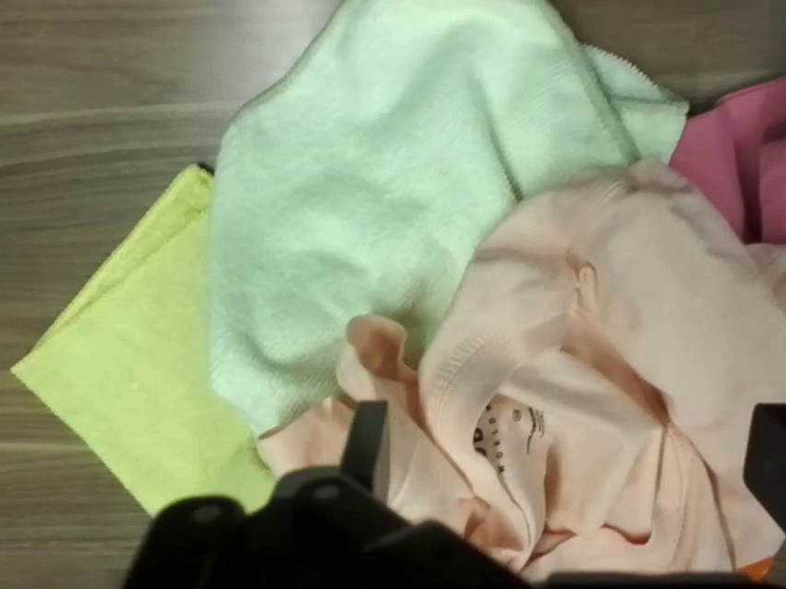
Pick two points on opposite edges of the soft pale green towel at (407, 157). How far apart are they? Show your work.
Physical size ≈ 18.9 cm
Edges: (211, 311), (569, 31)
Size in the image = √((569 − 211)² + (311 − 31)²) = 454 px
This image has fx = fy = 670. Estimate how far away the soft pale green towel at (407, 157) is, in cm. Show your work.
Distance = focal length × physical size ÷ size in the image = 670 × 18.9 ÷ 454 = 27.9 cm
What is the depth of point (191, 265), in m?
0.331
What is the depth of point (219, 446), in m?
0.356
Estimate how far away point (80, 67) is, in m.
0.317
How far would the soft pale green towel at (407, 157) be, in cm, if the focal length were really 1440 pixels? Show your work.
Distance = focal length × physical size ÷ size in the image = 1440 × 18.9 ÷ 454 = 59.9 cm
